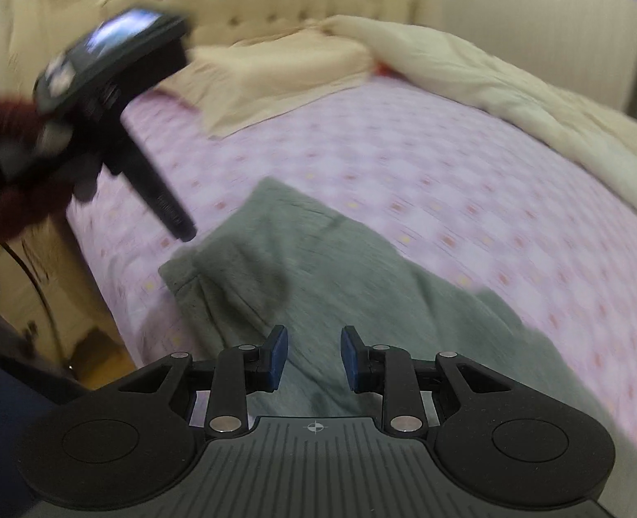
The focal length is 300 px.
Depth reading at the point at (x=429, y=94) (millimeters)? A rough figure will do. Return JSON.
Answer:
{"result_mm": 646}
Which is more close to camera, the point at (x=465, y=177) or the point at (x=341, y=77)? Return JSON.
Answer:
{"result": "point at (x=465, y=177)"}
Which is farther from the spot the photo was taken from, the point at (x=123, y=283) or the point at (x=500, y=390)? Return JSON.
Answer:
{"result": "point at (x=123, y=283)"}
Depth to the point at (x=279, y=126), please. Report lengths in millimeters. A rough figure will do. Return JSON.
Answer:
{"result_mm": 454}
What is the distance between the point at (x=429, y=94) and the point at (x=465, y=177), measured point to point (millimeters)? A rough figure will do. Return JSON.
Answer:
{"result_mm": 397}
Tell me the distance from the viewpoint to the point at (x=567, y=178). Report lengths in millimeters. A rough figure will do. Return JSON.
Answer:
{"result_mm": 447}
